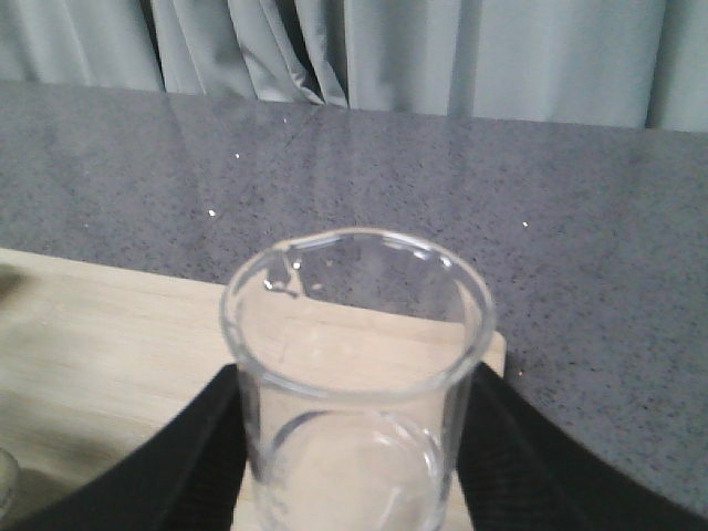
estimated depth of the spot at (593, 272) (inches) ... 13
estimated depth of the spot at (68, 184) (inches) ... 18
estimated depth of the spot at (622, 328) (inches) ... 12
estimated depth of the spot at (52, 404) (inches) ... 10
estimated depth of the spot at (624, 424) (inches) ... 10
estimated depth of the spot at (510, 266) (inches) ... 14
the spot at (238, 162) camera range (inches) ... 19
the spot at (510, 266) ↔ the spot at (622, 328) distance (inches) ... 3
